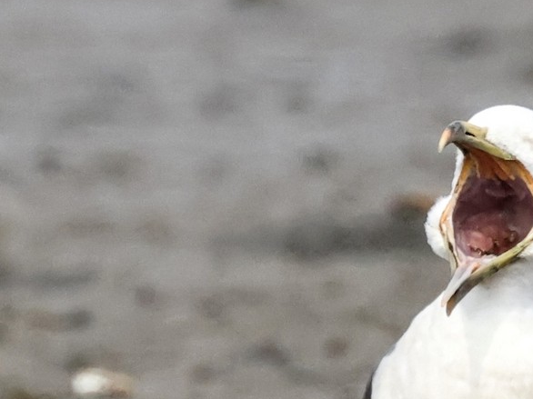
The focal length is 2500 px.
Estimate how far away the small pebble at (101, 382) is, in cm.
1167.2
